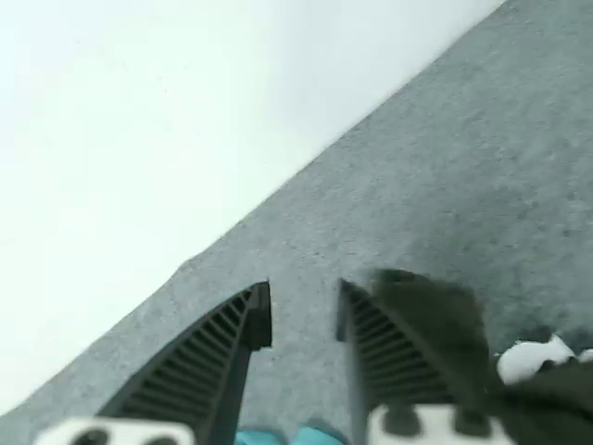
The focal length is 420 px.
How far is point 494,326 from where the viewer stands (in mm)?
330

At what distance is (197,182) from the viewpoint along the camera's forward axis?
0.47 metres

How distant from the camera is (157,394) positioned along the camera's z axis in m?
0.09

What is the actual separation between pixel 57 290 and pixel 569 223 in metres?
0.52

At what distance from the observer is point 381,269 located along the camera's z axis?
393 mm

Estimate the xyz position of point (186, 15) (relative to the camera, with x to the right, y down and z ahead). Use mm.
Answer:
(-92, -177, 358)

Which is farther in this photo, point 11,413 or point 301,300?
point 11,413

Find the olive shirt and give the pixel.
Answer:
(431, 315)

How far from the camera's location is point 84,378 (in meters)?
0.50

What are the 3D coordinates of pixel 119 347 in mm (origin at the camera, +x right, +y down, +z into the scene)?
(-209, 147, 500)

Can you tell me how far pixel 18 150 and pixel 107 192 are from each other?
8.6cm

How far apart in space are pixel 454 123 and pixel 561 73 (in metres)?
0.10

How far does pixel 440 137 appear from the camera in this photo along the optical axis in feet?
1.41

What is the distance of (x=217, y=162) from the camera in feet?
1.52

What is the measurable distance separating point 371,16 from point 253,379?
38.1 cm

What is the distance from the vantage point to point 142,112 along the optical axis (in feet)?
1.30

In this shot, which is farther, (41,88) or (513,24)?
(513,24)
